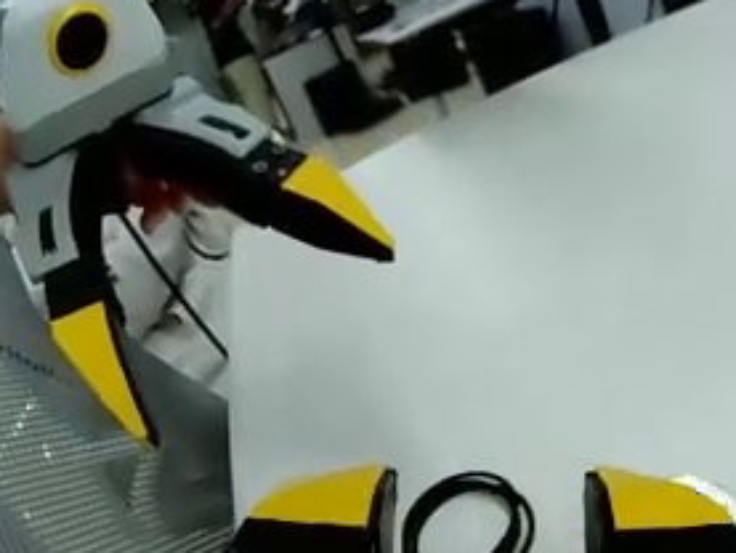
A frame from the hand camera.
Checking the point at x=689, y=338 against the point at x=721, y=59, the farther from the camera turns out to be the point at x=721, y=59.
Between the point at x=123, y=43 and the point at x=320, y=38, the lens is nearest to the point at x=123, y=43.
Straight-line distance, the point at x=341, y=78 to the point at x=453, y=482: 3209 mm.
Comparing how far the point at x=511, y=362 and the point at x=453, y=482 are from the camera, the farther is the point at x=511, y=362.
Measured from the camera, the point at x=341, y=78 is 3160 mm away.
